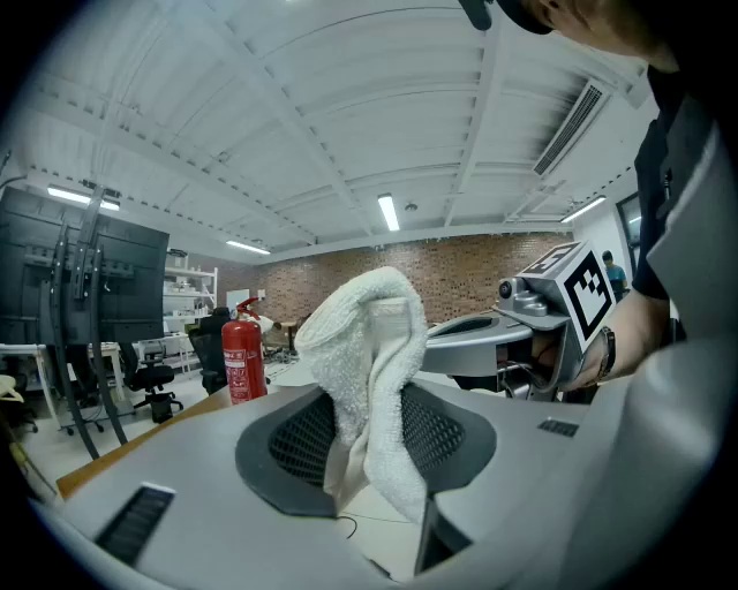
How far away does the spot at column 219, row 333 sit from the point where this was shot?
The camera is 150.7 cm from the spot at column 219, row 333.
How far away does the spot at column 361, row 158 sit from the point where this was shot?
The camera is 187.1 cm from the spot at column 361, row 158.
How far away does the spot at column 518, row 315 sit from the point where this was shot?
The camera is 12.5 cm from the spot at column 518, row 315.
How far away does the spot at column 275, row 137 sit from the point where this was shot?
The camera is 137.3 cm from the spot at column 275, row 137.
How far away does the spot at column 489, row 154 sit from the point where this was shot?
The camera is 161.3 cm from the spot at column 489, row 154.
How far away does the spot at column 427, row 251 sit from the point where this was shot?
The camera is 359.4 cm from the spot at column 427, row 251.
